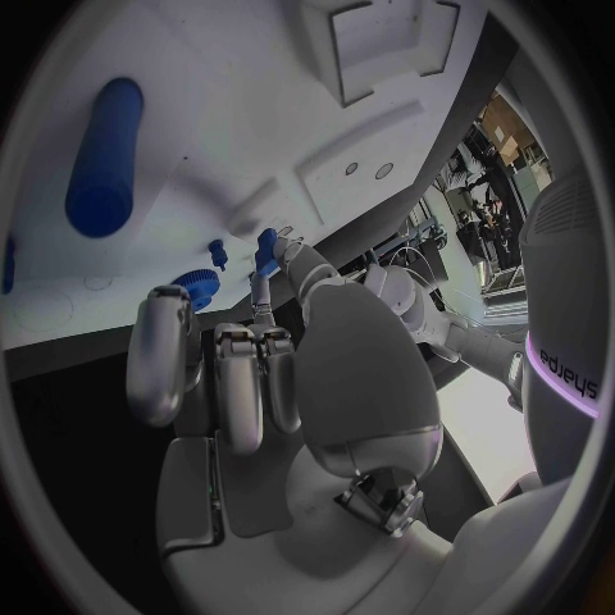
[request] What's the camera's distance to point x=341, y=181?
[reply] The camera is separated from point x=341, y=181 by 13.6 centimetres.
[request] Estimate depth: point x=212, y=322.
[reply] The distance from the camera to point x=212, y=322 is 36.8 centimetres.
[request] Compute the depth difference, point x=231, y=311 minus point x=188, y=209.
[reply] Point x=231, y=311 sits deeper in the scene than point x=188, y=209, by 30.4 centimetres.
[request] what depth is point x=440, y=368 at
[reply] The camera is separated from point x=440, y=368 by 215.1 centimetres.
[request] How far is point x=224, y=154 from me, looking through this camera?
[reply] The depth of point x=224, y=154 is 7.2 centimetres.
